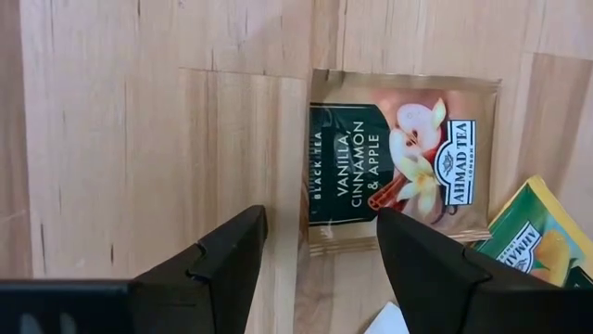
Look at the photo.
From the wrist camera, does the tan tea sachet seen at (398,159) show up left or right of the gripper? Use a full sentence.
To center on the tan tea sachet seen at (398,159), the arm must translate right.
